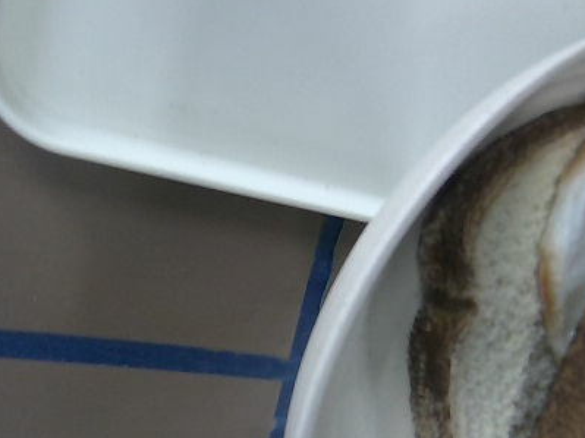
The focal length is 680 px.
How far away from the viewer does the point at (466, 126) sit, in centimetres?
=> roughly 15.5 cm
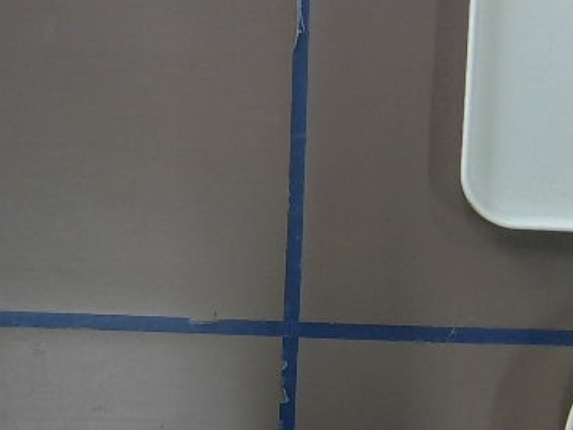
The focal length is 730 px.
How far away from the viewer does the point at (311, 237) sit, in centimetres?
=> roughly 46.4 cm
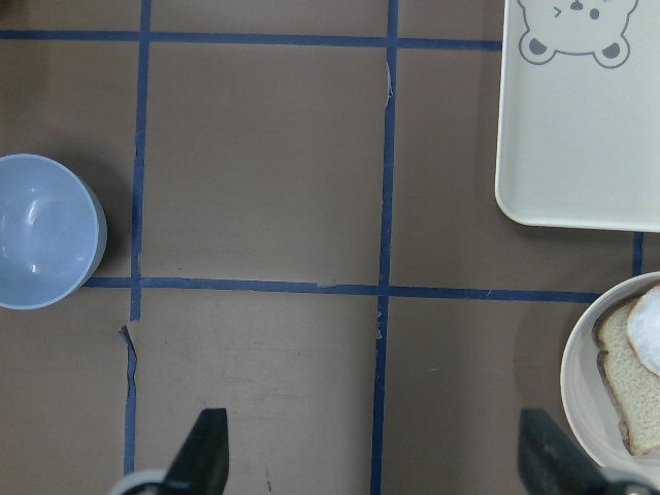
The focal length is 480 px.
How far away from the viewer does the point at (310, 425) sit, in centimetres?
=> roughly 46.3 cm
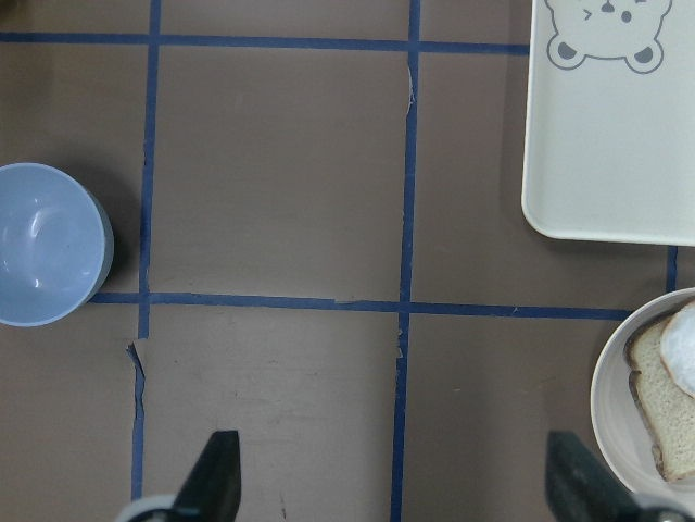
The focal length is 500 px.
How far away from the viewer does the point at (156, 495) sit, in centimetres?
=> roughly 46.6 cm
